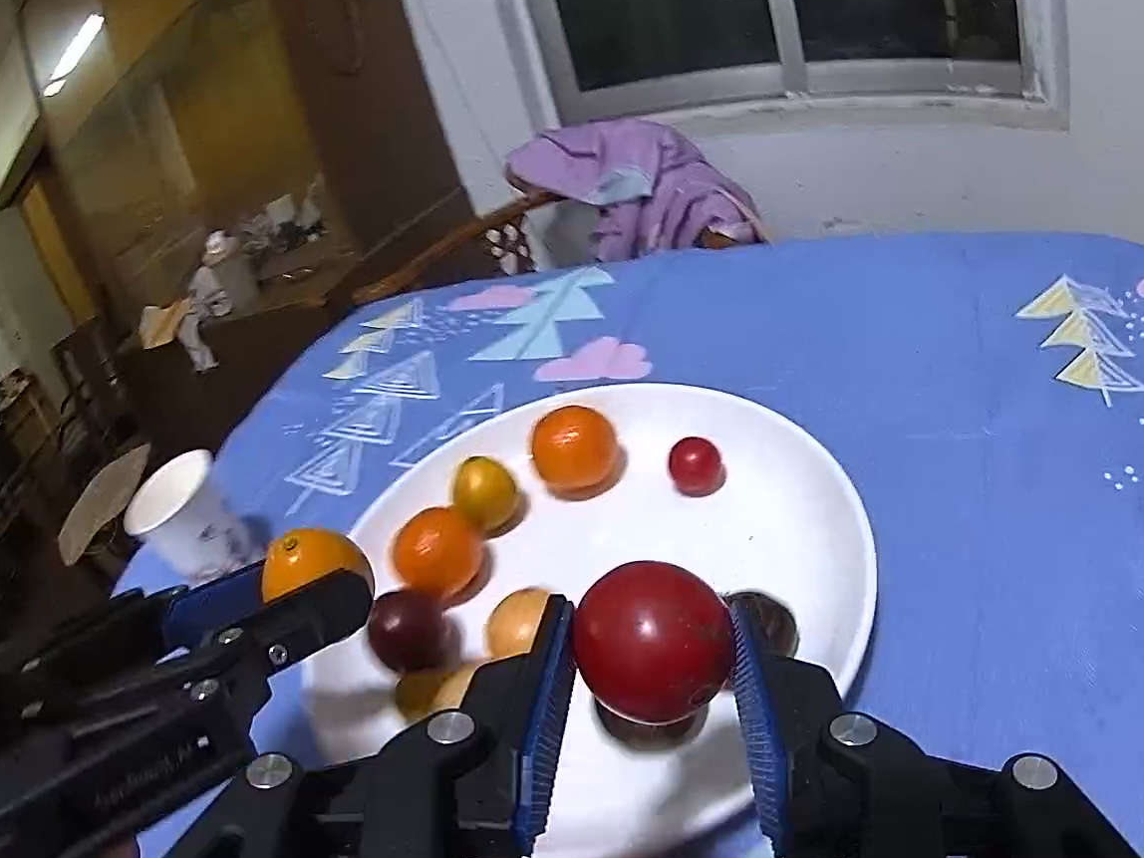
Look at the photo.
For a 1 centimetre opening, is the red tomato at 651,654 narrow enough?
no
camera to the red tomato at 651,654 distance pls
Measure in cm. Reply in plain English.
The camera is 10.8 centimetres from the red tomato at 651,654.
